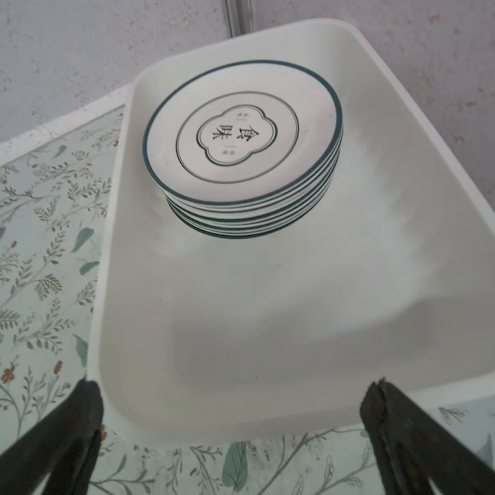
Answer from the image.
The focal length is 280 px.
From fingertips to the white plastic bin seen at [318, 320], what's the distance, in millimeters? Return JSON.
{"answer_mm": 141}

